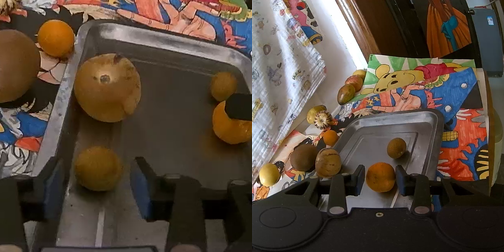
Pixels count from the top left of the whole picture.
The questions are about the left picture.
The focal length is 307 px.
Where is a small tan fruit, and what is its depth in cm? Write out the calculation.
Pixel: (98, 168)
Edge pixels: (73, 168), (122, 168)
Size in the image = 122 - 73 = 49 px
Physical size: about 2.9 cm
Depth = focal length * physical size / size in the image = 307 * 2.9 / 49 = 18.2 cm
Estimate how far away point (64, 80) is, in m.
0.240
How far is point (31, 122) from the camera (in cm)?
21.7
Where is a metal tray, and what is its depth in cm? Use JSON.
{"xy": [177, 43], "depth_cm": 33.3}
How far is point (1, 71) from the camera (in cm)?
20.3
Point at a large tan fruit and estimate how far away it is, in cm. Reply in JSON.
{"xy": [107, 87], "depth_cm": 21.2}
